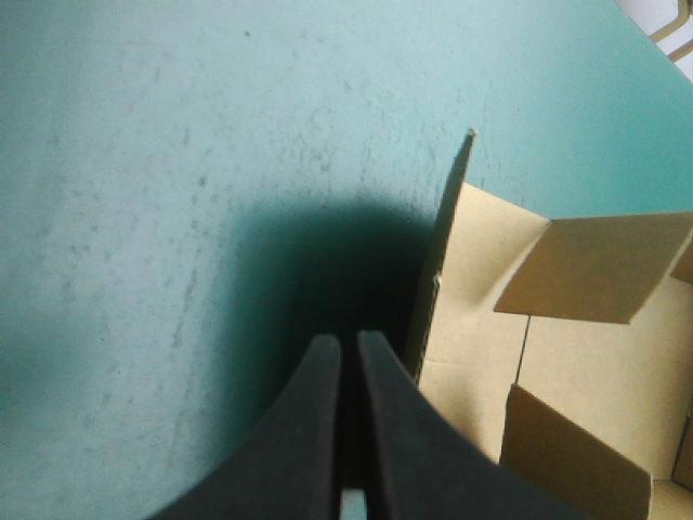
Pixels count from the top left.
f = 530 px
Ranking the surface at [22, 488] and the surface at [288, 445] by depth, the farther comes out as the surface at [22, 488].
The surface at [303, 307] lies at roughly 11 inches from the camera.
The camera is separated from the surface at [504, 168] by 16 inches.
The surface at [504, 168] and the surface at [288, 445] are 14 inches apart.
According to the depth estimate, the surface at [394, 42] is 14 inches from the camera.
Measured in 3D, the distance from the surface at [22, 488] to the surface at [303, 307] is 5 inches.
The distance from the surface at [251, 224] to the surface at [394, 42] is 6 inches.
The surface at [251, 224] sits 11 inches from the camera.
